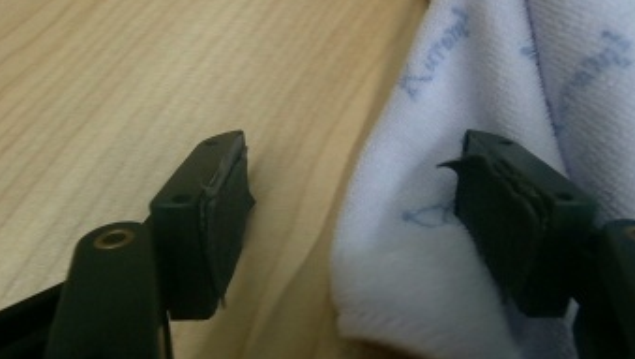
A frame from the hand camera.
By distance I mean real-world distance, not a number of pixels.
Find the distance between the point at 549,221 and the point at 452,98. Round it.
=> 5cm
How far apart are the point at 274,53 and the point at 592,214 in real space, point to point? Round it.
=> 9cm
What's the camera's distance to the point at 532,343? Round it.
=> 9cm
